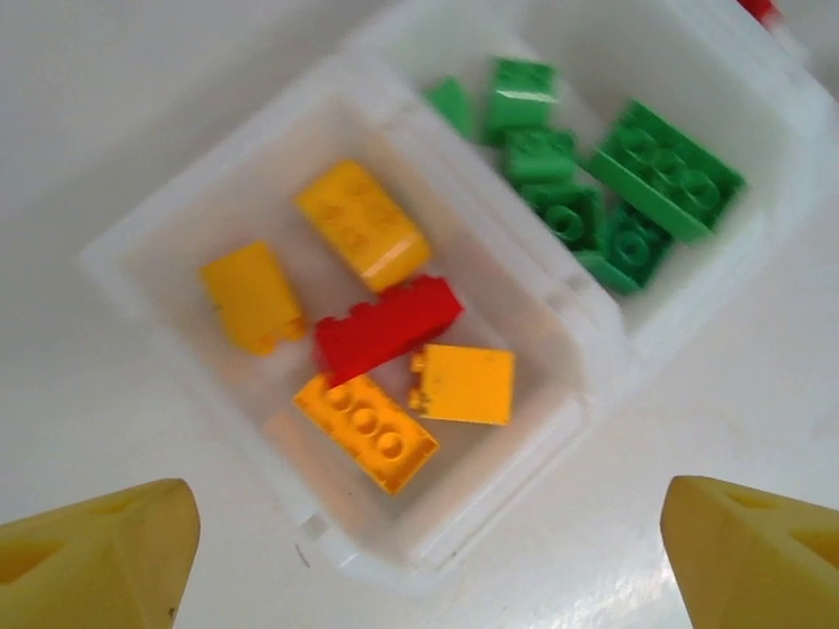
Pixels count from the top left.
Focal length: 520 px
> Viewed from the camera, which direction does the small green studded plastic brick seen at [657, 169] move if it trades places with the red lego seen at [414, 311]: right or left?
left
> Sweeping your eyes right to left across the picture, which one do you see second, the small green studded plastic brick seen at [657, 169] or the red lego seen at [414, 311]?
the red lego
